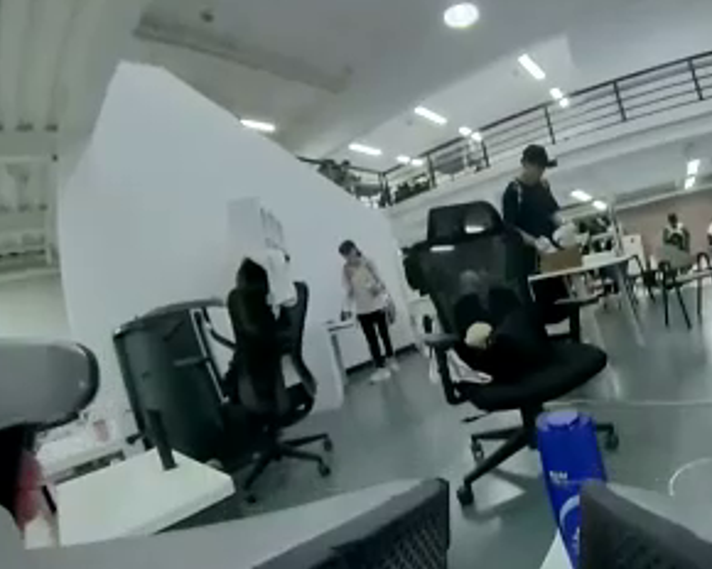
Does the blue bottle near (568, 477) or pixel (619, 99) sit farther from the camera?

pixel (619, 99)

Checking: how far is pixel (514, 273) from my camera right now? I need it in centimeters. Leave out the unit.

154.1

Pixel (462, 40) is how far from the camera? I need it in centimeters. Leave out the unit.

617.3

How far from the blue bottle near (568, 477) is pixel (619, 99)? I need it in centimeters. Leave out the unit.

655.3

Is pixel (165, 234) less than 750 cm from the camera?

Yes.

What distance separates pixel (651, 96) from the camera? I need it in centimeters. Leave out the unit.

429.6

